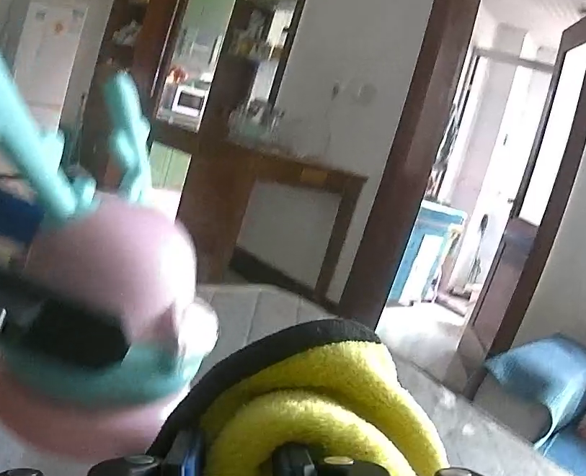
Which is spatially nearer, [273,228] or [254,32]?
[273,228]

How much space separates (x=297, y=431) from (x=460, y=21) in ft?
9.469

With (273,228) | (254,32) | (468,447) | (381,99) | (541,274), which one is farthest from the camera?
(254,32)

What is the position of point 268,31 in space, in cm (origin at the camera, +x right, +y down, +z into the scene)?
(-14.7, -150.0, 371.5)

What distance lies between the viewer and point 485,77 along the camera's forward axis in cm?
448.3

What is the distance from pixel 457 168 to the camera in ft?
15.118

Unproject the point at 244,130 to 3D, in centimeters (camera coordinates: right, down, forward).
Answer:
(-26.1, -60.4, 299.2)

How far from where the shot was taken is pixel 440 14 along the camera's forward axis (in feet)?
8.345

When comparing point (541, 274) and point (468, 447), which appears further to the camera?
point (541, 274)

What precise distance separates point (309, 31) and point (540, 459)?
3039mm

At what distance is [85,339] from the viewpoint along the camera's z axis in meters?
0.131

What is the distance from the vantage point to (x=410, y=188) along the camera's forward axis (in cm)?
280.7

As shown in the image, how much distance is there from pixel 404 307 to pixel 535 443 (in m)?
2.581

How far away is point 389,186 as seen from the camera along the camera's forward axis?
2740mm

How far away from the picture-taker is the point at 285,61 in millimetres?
3271

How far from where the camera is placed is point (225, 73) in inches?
152.27

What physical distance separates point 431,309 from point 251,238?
148.7 cm

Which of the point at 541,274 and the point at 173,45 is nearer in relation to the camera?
the point at 541,274

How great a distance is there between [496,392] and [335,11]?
2453 mm

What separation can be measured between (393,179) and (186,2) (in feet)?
8.553

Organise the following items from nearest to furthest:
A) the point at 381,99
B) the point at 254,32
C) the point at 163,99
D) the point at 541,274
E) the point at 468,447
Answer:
the point at 468,447 → the point at 541,274 → the point at 381,99 → the point at 254,32 → the point at 163,99

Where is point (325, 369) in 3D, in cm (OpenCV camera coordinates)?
(0.7, 2.7, 11.0)

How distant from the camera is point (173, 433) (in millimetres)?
109
